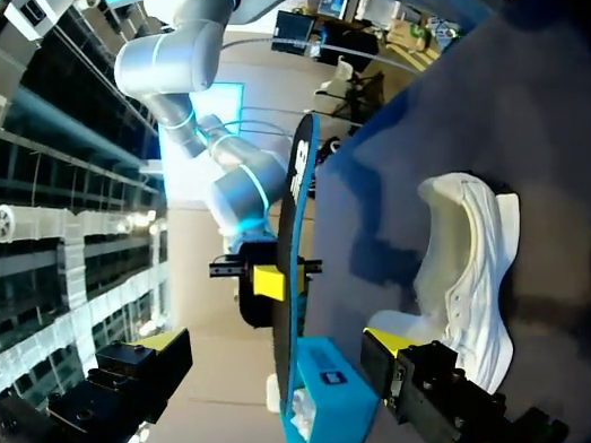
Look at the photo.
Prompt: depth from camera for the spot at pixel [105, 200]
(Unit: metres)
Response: Approximately 4.001 m.

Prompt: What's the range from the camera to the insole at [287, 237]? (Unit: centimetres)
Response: The depth is 18.0 cm.

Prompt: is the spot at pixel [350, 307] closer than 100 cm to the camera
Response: Yes.

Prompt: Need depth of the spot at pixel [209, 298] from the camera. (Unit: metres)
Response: About 2.372 m.

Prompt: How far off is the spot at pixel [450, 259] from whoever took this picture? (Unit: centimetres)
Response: About 22.9 cm.

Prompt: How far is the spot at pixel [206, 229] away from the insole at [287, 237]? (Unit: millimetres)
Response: Close to 2295 mm.

